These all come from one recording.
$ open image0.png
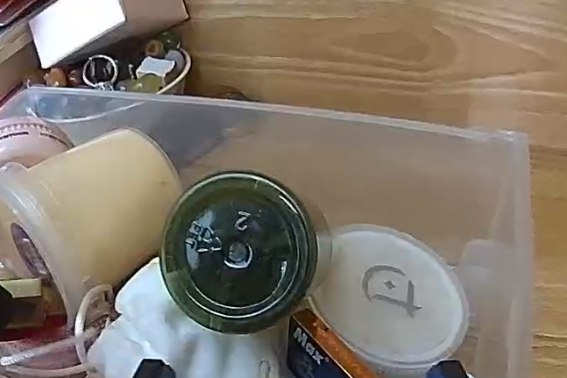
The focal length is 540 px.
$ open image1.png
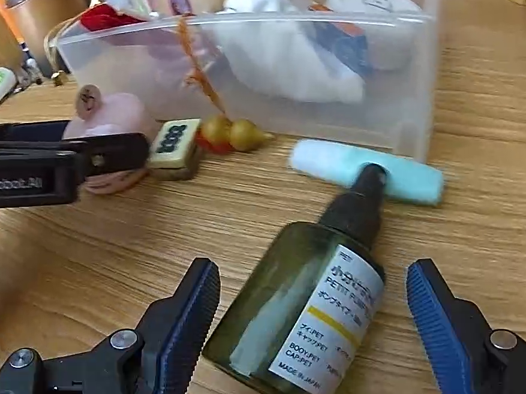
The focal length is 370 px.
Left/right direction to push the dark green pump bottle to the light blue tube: right.
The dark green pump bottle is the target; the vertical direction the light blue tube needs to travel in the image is down.
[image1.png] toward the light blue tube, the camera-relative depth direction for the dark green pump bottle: farther
